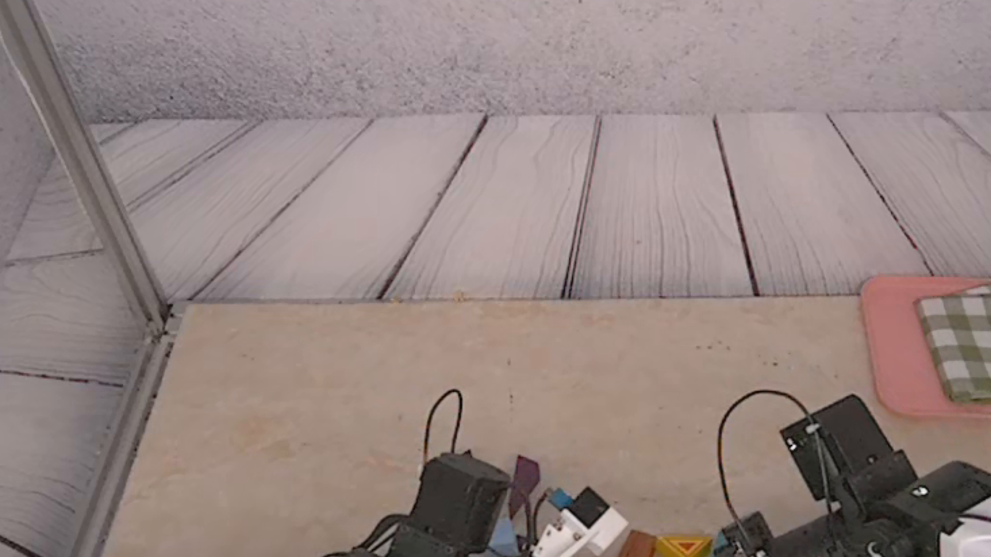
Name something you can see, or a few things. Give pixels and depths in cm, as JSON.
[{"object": "pink tray", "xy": [898, 341], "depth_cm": 119.9}]
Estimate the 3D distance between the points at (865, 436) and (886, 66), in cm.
50.3
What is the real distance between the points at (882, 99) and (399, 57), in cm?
50.2
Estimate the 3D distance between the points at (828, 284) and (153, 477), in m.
0.81
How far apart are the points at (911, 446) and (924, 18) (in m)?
0.44
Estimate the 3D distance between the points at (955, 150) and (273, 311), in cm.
81.2
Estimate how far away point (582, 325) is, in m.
1.23
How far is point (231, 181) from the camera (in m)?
1.14
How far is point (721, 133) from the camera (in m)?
1.10
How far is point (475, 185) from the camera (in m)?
1.15
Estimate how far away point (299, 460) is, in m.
1.10
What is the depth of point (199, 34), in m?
1.01
